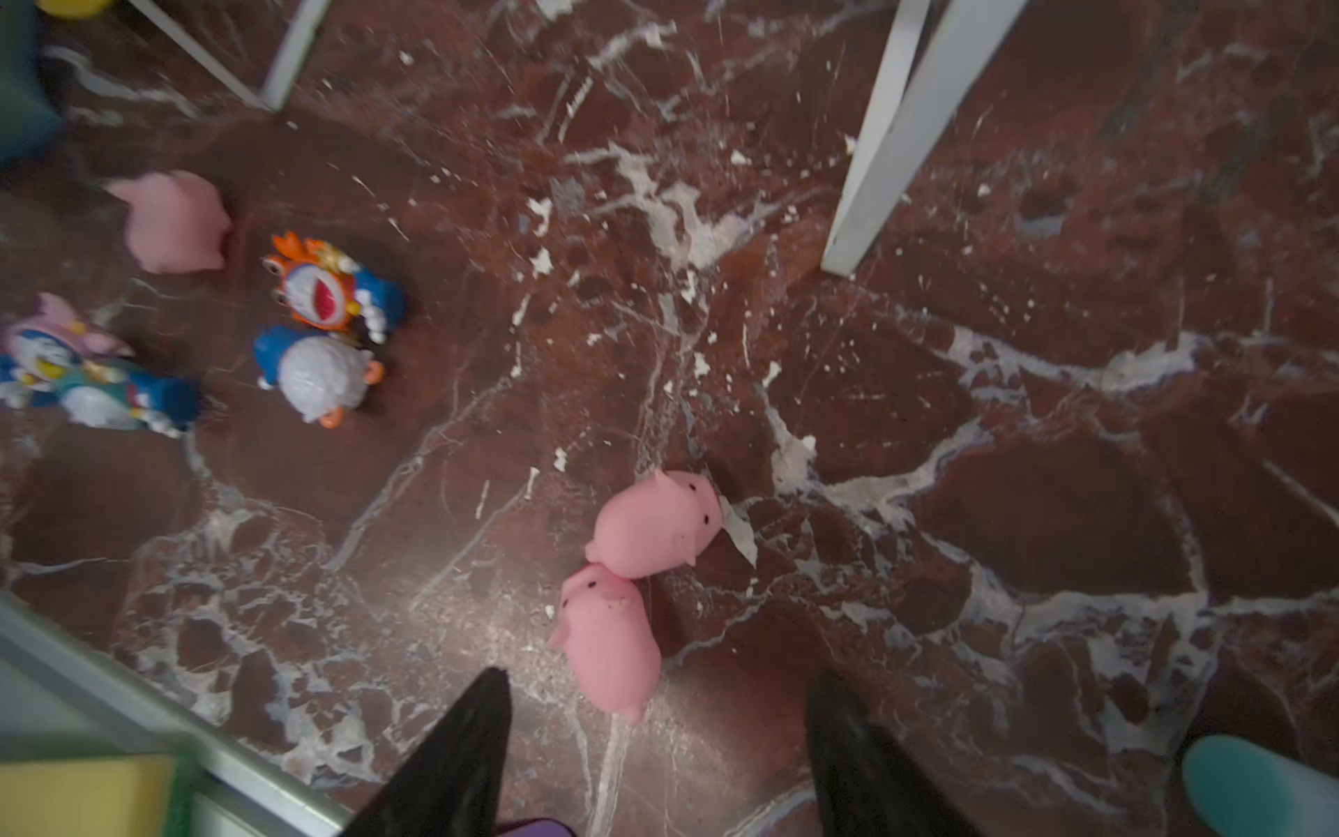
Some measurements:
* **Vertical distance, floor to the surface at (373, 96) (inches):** 0.0
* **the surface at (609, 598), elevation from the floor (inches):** 1.0
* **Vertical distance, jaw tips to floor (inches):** 3.4
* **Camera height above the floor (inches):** 7.4
